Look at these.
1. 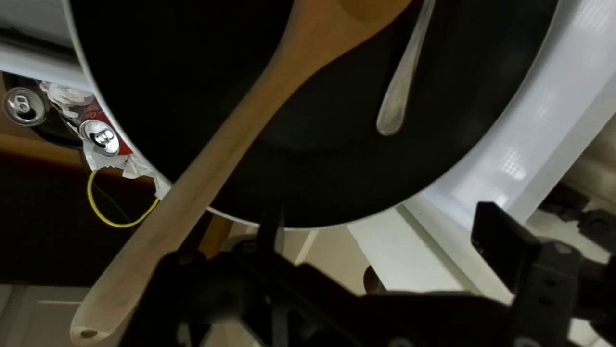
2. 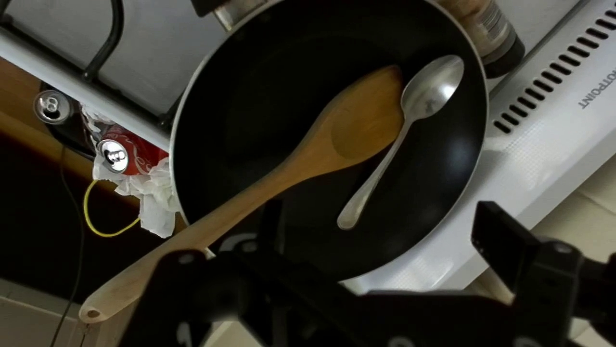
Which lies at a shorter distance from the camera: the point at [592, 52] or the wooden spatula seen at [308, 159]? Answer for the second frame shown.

the wooden spatula seen at [308, 159]

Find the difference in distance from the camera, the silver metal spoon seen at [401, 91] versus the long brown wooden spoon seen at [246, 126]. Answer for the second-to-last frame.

9 cm

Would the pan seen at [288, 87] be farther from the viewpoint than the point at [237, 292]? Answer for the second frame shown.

yes

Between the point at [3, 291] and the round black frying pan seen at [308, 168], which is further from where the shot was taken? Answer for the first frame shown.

the point at [3, 291]

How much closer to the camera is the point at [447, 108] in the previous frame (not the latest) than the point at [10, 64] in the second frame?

81 cm

